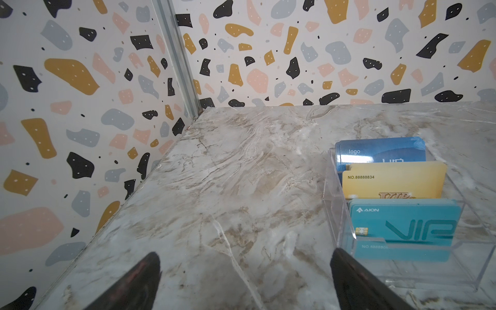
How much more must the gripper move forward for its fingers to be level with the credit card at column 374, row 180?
around 3.4 in

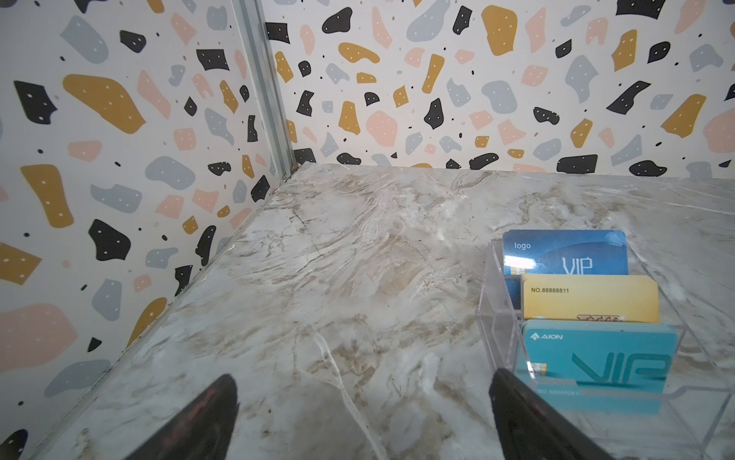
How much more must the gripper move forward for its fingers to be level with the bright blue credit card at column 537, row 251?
around 4.3 in

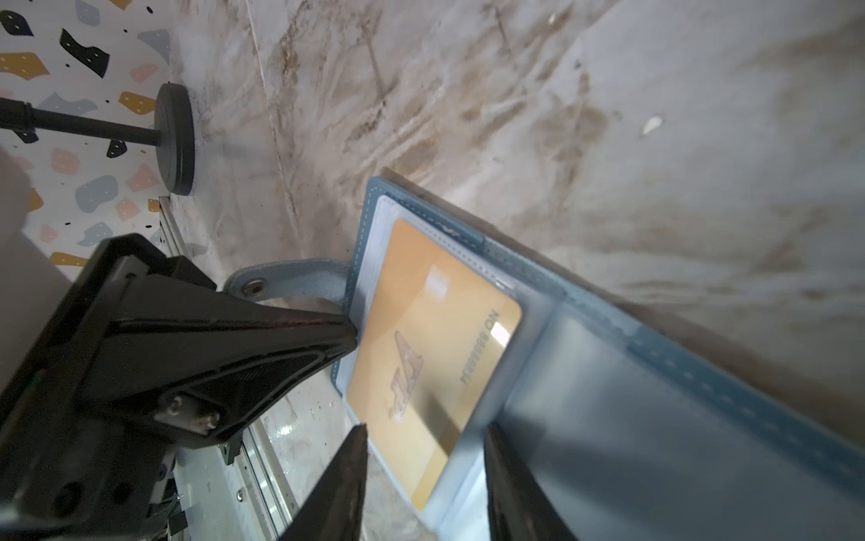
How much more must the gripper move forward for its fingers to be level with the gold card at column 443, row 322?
around 0.6 in

